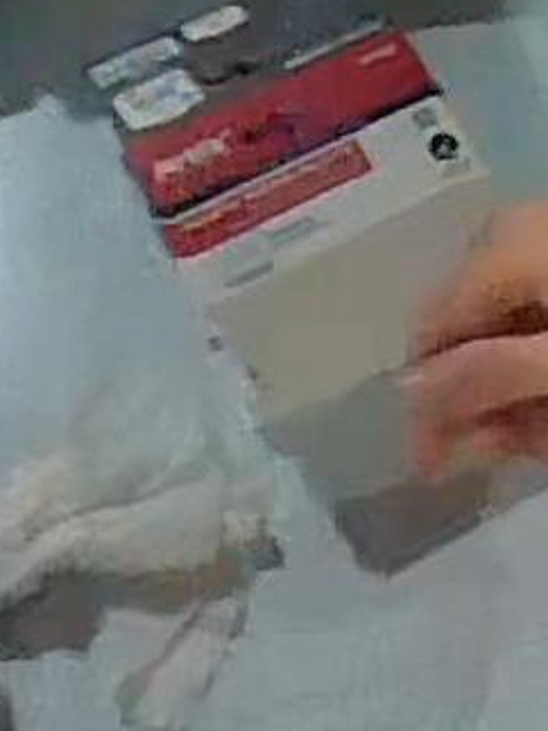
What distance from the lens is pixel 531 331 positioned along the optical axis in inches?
14.50

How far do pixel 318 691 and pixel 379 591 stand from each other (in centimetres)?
3.6

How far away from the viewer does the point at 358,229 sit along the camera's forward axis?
1.419ft

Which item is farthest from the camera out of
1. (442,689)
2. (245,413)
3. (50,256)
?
(50,256)

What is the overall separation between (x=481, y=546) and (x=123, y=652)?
0.117 meters

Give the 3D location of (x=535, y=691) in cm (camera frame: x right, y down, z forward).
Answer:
(7.9, 9.7, 41.8)

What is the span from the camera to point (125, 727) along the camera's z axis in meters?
0.431

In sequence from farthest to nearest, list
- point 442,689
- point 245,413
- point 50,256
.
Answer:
point 50,256 > point 245,413 > point 442,689

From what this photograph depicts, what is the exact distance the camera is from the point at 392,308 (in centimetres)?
45.5

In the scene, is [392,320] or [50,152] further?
[50,152]

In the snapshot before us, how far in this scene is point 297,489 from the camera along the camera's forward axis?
1.529 ft

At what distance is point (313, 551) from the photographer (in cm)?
45.3

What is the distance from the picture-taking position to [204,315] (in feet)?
1.440

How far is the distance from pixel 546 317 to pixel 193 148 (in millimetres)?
141

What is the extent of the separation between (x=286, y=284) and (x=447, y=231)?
5.5 cm

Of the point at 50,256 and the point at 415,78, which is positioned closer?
the point at 415,78

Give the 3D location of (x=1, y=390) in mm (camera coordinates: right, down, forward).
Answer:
(-99, 8, 516)

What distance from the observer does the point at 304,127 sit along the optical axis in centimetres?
44.0

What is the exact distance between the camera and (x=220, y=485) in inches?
18.35

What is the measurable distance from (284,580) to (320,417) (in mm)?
57

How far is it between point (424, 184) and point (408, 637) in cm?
14.2

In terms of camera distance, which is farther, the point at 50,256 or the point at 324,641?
the point at 50,256

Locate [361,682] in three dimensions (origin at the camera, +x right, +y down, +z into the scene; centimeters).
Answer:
(2.8, 9.5, 42.9)
